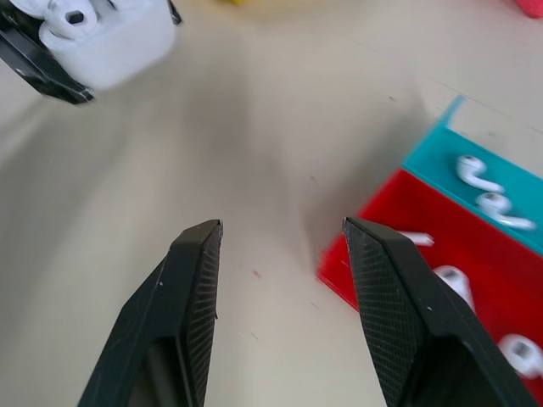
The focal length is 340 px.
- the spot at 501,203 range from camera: 8.9 in
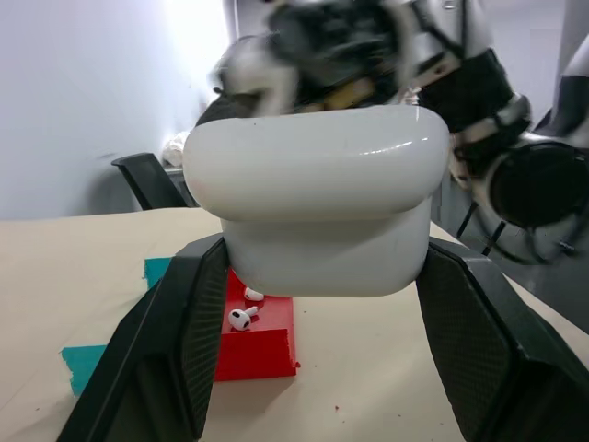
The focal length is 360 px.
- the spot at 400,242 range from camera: 3.2 in
